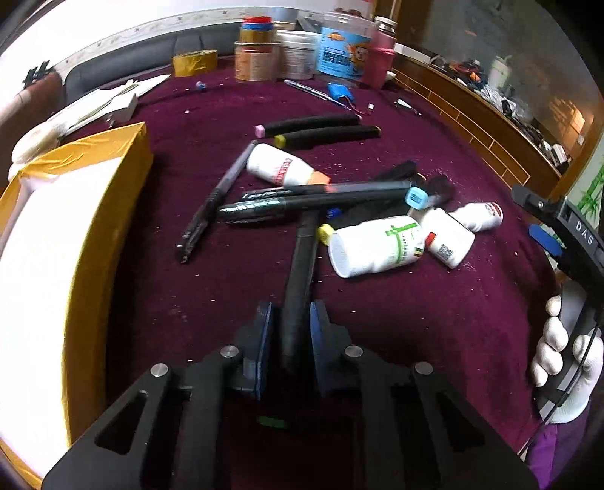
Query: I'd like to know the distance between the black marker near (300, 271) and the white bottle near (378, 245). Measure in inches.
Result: My estimate is 1.9 inches.
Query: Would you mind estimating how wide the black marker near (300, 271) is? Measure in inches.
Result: Best guess: 0.5 inches.
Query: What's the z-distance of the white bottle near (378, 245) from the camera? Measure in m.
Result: 0.129 metres, roughly.
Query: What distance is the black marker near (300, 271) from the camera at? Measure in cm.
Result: I'd estimate 13.4 centimetres.
